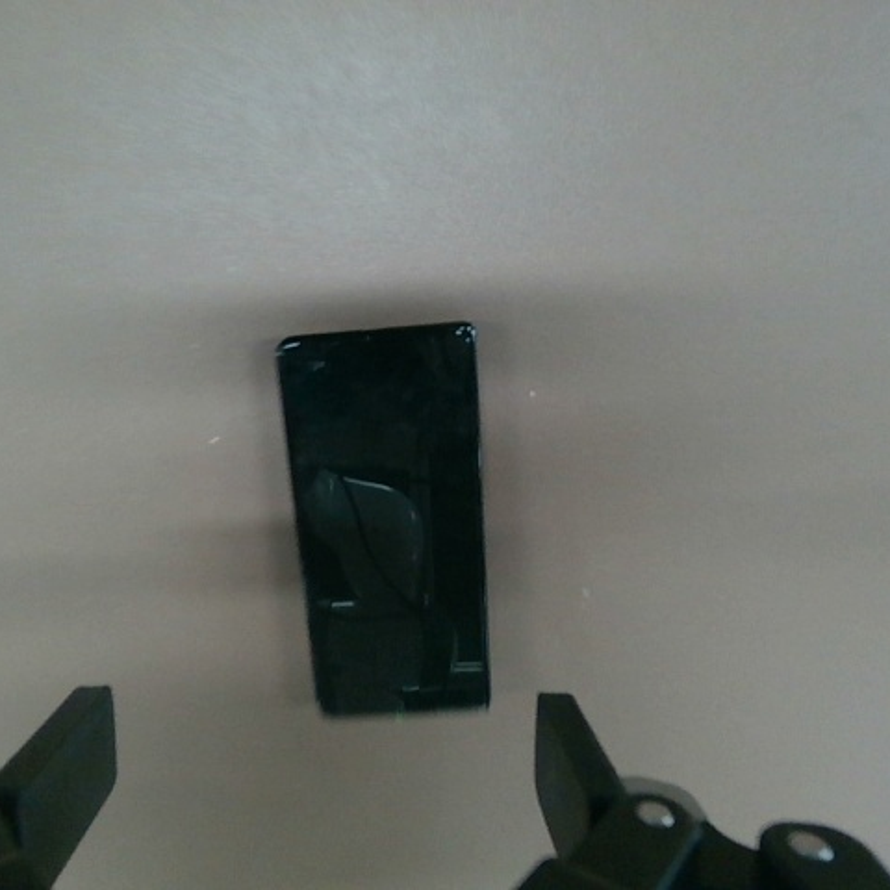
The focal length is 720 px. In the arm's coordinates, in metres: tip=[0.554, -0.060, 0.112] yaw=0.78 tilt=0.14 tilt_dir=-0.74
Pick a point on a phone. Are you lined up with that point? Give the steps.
Phone: at (384, 549)
Spot straight below the gripper: (345, 529)
Offset right in the picture ~ 0.015 m
Offset up in the picture ~ -0.009 m
Picture right, in the arm's axes = (cos(yaw), sin(yaw)) = (cos(0.78), sin(0.78)) = (0.711, 0.703)
Picture up, in the arm's axes = (-sin(yaw), cos(yaw)) = (-0.703, 0.711)
Move = offset right * picture right + offset up * picture up = 0.015 * (0.711, 0.703) + (-0.009) * (-0.703, 0.711) = (0.017, 0.004) m
New position = tip + move = (0.554, -0.060) + (0.017, 0.004) = (0.571, -0.056) m
Length of the move = sqrt(0.017**2 + 0.004**2) = 0.017 m
Lined up (within 0.02 m)? 0.017 < 0.02, so yes
